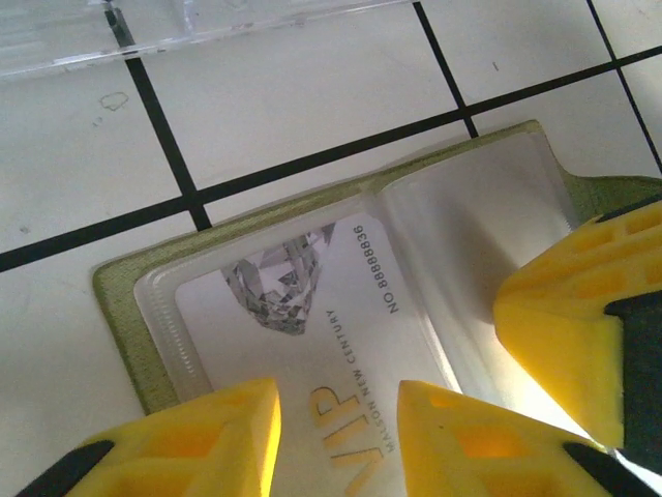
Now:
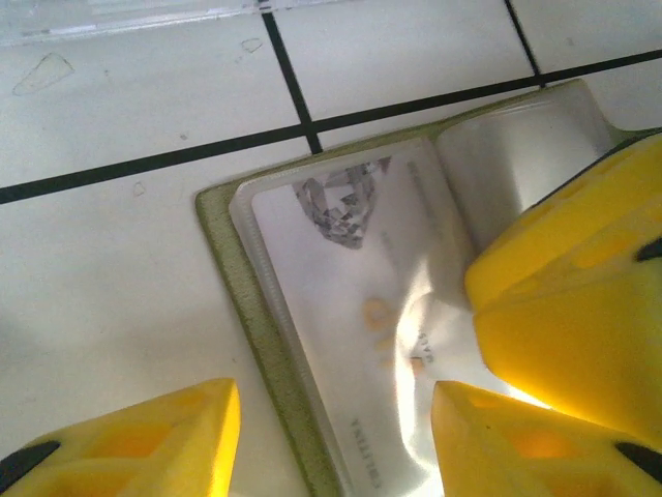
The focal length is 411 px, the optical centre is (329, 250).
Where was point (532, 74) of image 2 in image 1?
[456, 106]
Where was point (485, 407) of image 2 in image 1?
on the gripper
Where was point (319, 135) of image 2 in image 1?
[206, 207]
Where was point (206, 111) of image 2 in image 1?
[56, 192]
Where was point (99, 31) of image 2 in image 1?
out of view
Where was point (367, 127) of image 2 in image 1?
[265, 190]
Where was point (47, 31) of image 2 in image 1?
out of view
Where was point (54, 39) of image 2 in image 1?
out of view
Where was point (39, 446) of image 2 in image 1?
on the gripper
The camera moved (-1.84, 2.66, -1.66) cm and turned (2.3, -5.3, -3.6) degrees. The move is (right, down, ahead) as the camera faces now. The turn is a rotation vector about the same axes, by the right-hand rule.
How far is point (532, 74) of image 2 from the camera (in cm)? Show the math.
Same point in image 1: (456, 106)
Lens distortion: small
Corrected for the turn = (456, 106) rotated by (-2.3, 5.3, 3.6) degrees = (506, 129)
Parallax in y = 129 - 74 = 55 px
Pixels from centre = 129 - 250 = -121 px
Depth = (focal length * move down - pixels from centre * move ahead) / parallax = (411 * 2.66 - (-121) * (-1.66)) / 55 = (1093.26 - 200.86) / 55 = 892.4 / 55 = 16.2 cm
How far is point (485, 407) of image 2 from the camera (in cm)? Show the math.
Same point in image 1: it moves with the camera, so can't triangulate
Estimated depth: about 7.6 cm
